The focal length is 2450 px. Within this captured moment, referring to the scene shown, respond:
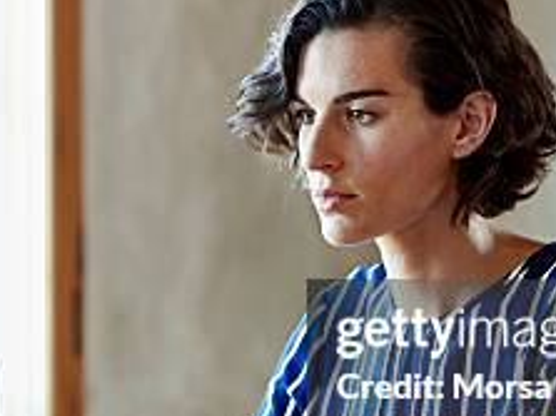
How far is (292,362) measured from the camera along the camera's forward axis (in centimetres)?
243

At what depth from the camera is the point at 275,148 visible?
253cm

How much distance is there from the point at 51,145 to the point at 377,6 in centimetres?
129

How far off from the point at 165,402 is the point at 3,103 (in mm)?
570

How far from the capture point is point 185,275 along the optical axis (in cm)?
384

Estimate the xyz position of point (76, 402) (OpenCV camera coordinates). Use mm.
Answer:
(-300, 289, 3632)

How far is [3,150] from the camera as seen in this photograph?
11.8ft

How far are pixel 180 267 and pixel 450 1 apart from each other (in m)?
1.51

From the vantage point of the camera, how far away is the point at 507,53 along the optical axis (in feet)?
7.90

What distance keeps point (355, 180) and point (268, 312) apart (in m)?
1.72

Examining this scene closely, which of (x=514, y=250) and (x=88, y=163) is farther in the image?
(x=88, y=163)

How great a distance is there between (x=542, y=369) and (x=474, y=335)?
10 centimetres

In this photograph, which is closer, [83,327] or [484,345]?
[484,345]

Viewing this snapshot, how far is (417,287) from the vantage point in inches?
93.9

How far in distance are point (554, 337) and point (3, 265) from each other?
4.79ft

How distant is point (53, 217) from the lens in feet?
11.8

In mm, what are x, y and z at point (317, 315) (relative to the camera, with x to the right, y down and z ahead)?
(40, 109, 2486)

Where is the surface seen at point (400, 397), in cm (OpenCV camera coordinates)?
(11, 18, 229)

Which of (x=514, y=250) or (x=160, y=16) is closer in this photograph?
(x=514, y=250)

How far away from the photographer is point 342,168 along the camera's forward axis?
2352mm

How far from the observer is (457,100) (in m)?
2.39
